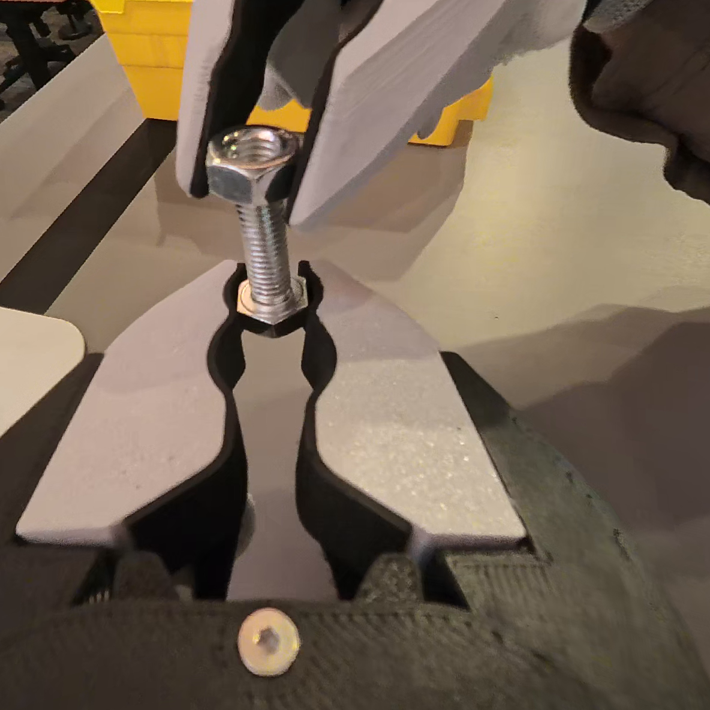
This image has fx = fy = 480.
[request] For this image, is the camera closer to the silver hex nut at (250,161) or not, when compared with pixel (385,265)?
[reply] yes
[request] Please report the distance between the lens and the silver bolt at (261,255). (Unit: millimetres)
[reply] about 96 millimetres
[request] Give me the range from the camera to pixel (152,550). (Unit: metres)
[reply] about 0.065 metres
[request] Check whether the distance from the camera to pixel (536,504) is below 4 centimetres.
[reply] no
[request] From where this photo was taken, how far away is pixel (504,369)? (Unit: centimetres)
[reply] about 27.1 centimetres
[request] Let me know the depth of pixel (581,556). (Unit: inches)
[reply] about 2.7 inches
